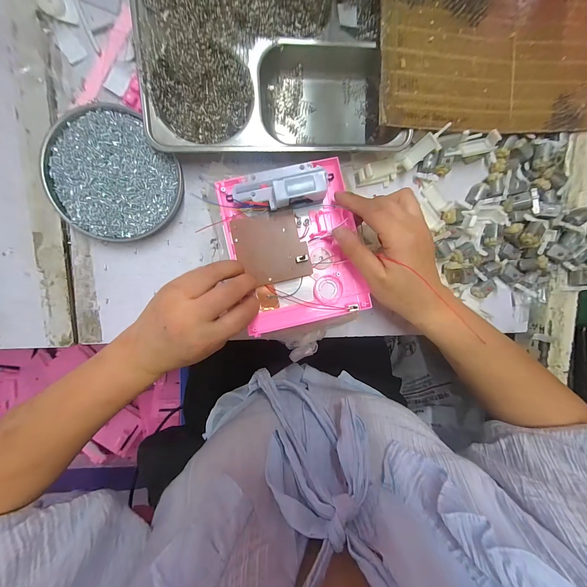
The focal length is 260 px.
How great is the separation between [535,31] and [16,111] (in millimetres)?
583

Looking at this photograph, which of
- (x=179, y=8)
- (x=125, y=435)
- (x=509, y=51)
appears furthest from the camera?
(x=125, y=435)

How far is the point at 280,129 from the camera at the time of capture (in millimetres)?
308

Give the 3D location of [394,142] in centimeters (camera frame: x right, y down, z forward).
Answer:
(11.5, -17.1, 29.7)

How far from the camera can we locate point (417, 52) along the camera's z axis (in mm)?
278

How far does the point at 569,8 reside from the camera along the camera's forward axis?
305 millimetres

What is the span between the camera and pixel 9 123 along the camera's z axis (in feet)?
0.903

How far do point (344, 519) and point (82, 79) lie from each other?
1.555 ft

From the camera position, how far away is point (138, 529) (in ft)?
0.806

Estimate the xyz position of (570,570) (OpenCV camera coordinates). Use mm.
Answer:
(160, 160, 152)

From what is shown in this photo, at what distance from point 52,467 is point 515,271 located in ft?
1.828

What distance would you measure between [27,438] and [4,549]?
0.243 feet

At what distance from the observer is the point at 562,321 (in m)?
0.368

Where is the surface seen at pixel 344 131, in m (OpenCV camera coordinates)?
(0.063, -0.197, 0.320)

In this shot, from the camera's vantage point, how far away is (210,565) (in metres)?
0.172

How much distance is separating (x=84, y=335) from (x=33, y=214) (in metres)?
0.145

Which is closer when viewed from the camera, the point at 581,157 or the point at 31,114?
the point at 31,114

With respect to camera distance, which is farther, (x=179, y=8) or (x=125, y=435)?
(x=125, y=435)

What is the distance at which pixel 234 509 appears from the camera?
0.634ft

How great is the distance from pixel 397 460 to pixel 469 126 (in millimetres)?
363

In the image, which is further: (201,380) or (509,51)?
(201,380)

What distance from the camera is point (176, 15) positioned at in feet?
0.785

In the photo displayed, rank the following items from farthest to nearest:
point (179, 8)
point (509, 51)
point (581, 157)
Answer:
point (581, 157) > point (509, 51) > point (179, 8)
